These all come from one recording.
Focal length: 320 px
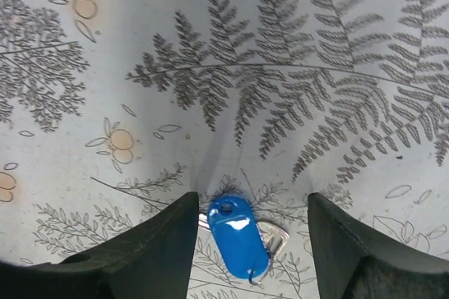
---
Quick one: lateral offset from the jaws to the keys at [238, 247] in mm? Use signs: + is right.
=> -7
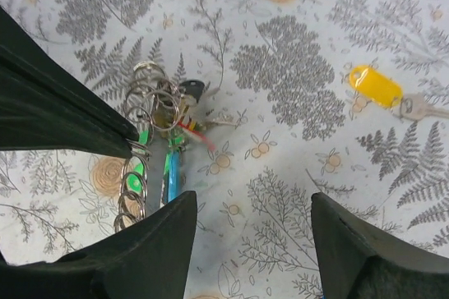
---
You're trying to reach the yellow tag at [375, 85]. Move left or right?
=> right
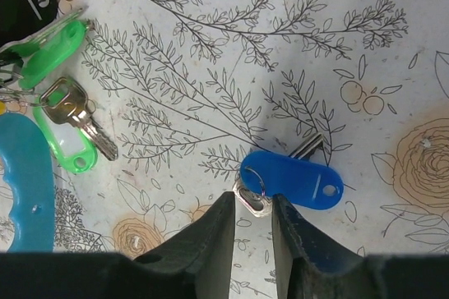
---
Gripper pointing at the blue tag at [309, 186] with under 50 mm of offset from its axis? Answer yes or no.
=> yes
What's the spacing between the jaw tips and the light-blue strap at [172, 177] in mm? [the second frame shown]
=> 135
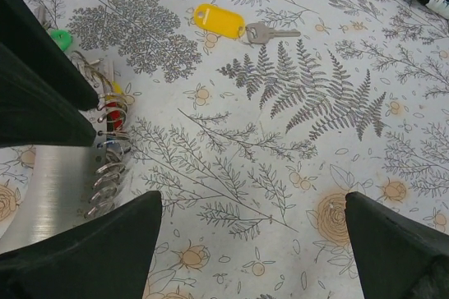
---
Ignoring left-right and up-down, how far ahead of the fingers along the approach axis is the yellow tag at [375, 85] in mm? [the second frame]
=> 144
